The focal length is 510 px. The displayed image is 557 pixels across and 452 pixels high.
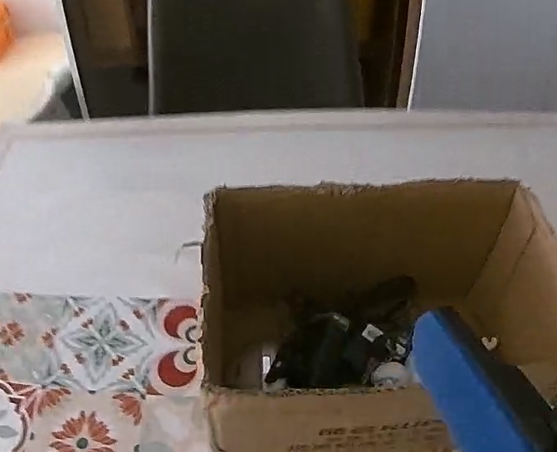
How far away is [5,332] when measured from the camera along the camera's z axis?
0.424 meters

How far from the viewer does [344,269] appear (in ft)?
1.331

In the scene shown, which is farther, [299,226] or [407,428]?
[299,226]

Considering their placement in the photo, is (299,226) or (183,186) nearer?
(299,226)

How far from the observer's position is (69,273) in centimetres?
48.0

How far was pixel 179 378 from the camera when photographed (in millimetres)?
409

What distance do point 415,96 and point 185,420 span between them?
1.001 metres

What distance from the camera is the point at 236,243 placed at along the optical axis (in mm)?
377

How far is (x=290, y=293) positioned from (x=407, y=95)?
0.916 meters

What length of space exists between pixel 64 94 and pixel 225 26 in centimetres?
65.8

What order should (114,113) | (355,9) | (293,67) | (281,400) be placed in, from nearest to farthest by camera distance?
(281,400) → (293,67) → (355,9) → (114,113)

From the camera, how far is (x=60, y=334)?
0.430 metres

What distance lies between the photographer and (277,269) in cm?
40.2

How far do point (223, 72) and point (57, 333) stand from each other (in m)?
0.625

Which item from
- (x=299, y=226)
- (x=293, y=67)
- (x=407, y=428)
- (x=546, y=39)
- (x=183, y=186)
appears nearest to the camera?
(x=407, y=428)

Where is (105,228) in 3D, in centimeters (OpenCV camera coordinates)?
(-18.5, 0.5, 52.4)

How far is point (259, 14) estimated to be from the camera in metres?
0.874

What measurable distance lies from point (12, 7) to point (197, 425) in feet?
4.964

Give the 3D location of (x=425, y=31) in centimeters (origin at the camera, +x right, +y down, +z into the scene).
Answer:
(34.0, -42.1, 105.2)

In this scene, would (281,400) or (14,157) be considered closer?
(281,400)

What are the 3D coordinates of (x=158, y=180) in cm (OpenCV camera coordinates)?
(-13.9, -5.2, 57.7)

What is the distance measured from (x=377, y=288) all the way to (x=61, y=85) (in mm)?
1123

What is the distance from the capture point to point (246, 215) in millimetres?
357
